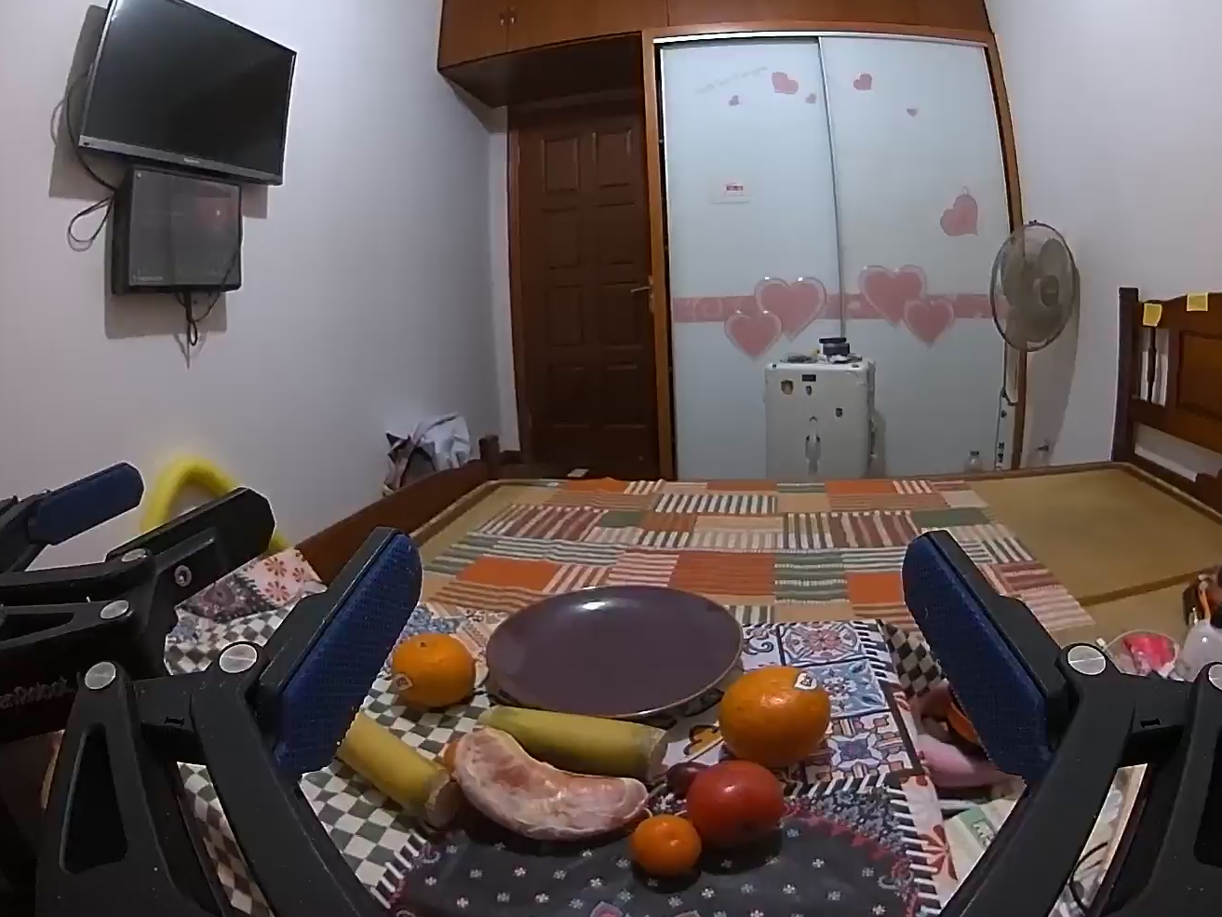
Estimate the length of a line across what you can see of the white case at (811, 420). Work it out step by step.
Real size ≈ 36.3 cm
Opposite edges: (766, 421), (872, 419)
Size in pixels = √((872 − 766)² + (421 − 419)²) = 106 px
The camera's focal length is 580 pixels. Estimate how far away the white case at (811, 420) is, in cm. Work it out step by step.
Distance from the camera = focal length × real size / size in pixels = 580 × 36.3 / 106 = 198.6 cm
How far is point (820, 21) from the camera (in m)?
2.025
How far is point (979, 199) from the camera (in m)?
2.024
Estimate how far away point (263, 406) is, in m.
1.380
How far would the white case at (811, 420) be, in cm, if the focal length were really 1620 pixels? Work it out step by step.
Distance from the camera = focal length × real size / size in pixels = 1620 × 36.3 / 106 = 554.8 cm
